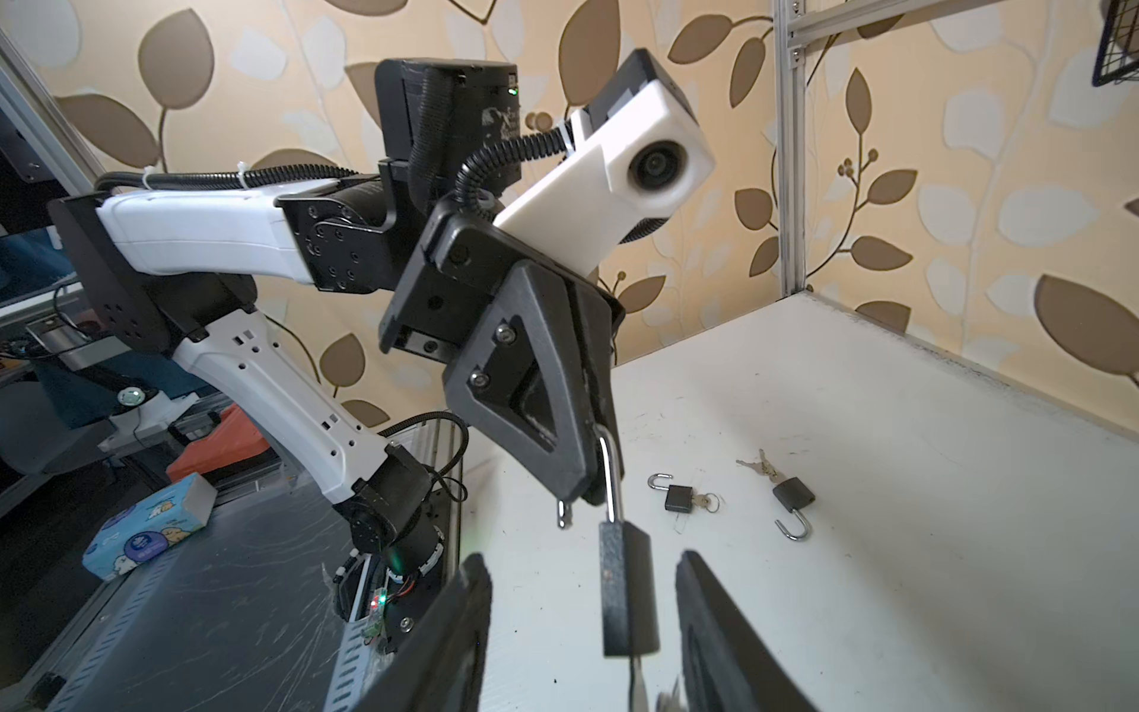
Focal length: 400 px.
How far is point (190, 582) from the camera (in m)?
0.58
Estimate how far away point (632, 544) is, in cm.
10.5
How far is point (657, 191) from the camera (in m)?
0.15
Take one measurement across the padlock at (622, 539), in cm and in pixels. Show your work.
Real span ≈ 1.4 cm
Opposite edges: (600, 541), (649, 538)
Apparent span = √((649 - 600)² + (541 - 538)²) = 49 px
